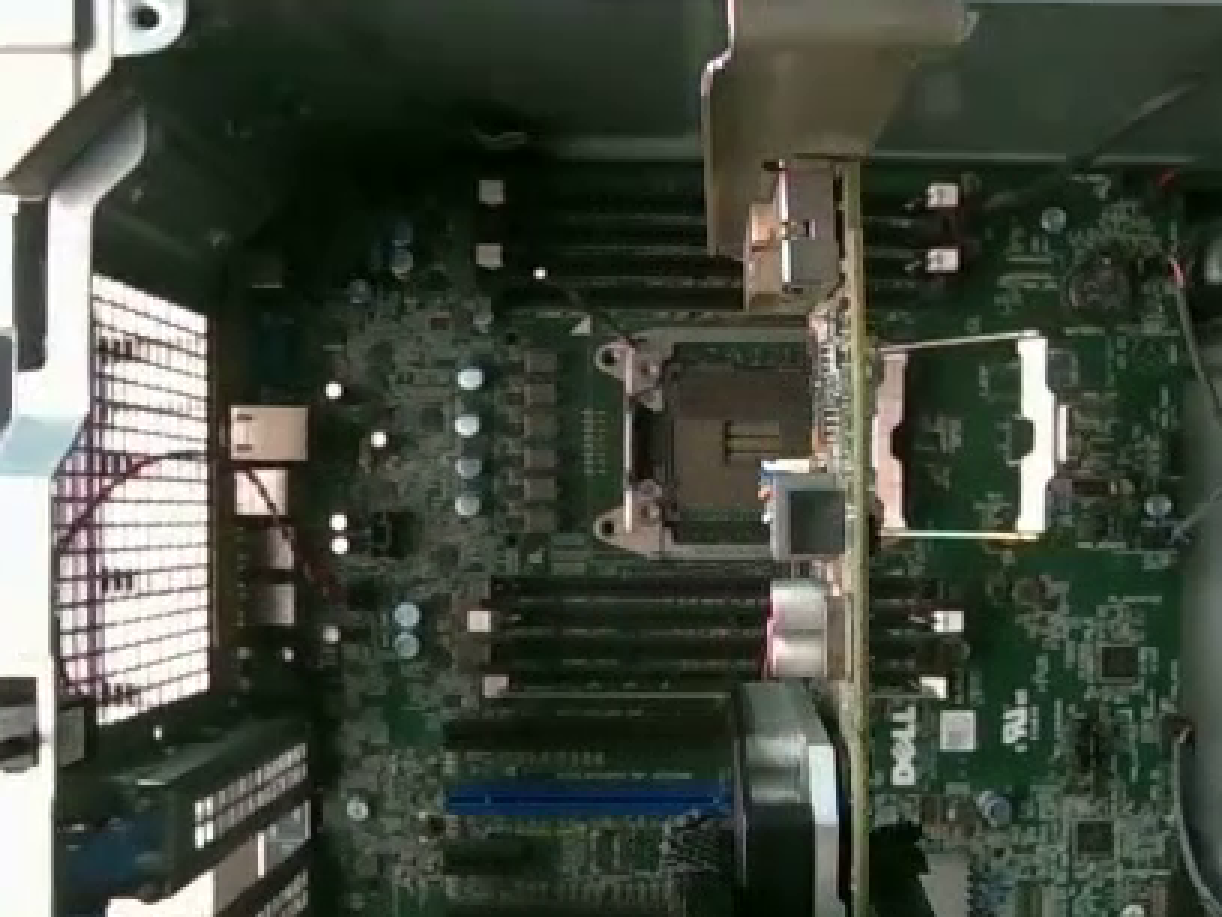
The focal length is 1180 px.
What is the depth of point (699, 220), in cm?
38.8
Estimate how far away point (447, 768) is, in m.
0.390
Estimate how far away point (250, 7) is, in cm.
24.9
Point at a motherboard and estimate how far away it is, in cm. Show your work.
Location: (561, 430)
Edge pixels: (311, 570), (1174, 573)
Size in the image = √((1174 − 311)² + (573 − 570)²) = 863 px
Real size ≈ 28.5 cm
Distance = focal length × real size / size in the image = 1180 × 28.5 / 863 = 39.0 cm
